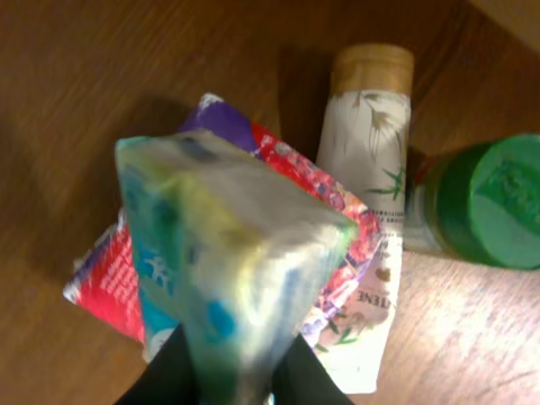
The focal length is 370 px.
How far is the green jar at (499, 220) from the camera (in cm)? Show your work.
Actual span ≈ 5.9 cm
Endpoints: (495, 265), (507, 139)
Span in the image = √((507 − 495)² + (265 − 139)²) = 127 px
Distance from the camera = focal length × actual span / span in the image = 370 × 5.9 / 127 = 17.2 cm
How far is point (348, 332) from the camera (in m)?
0.206
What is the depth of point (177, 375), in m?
0.066
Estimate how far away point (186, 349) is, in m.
0.075
